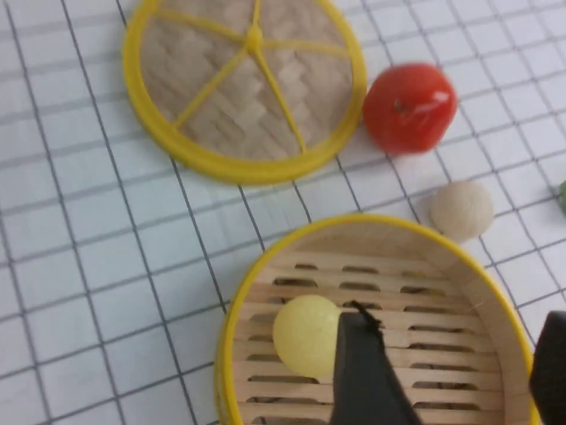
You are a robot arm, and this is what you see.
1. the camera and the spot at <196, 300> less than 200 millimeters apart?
No
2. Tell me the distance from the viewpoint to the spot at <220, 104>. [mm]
The depth is 465 millimeters.
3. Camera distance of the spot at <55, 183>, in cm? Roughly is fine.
44 centimeters.
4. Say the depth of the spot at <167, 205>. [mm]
454 millimeters from the camera.
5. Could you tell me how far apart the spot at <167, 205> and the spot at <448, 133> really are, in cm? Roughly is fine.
About 30 centimeters apart.
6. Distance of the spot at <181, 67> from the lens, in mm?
The spot at <181, 67> sits about 471 millimeters away.
